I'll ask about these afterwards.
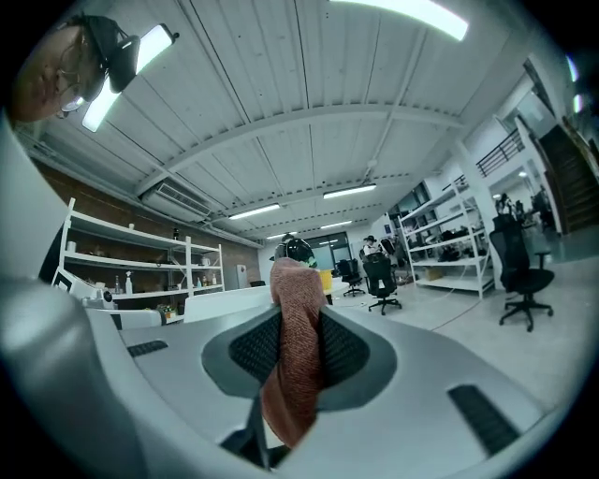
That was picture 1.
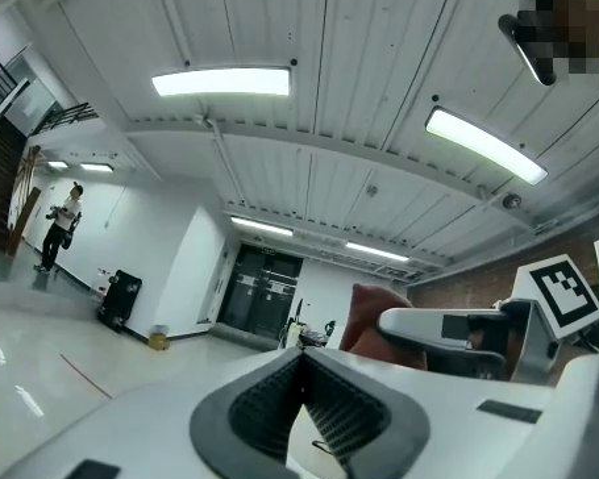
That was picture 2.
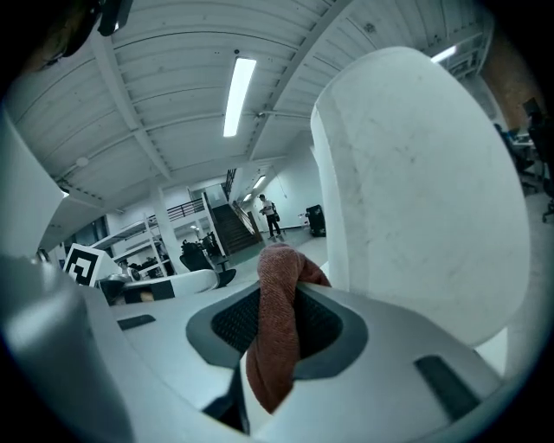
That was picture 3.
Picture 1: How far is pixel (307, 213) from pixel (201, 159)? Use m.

About 3.30 meters, straight-line.

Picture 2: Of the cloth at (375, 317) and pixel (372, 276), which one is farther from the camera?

Farther: pixel (372, 276)

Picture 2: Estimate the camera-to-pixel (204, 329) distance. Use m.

It's about 3.91 meters away.

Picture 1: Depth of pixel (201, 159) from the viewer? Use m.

Approximately 1.78 meters.

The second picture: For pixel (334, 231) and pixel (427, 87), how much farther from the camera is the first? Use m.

Depth difference is 2.48 meters.

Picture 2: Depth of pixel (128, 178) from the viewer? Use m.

Roughly 3.14 meters.

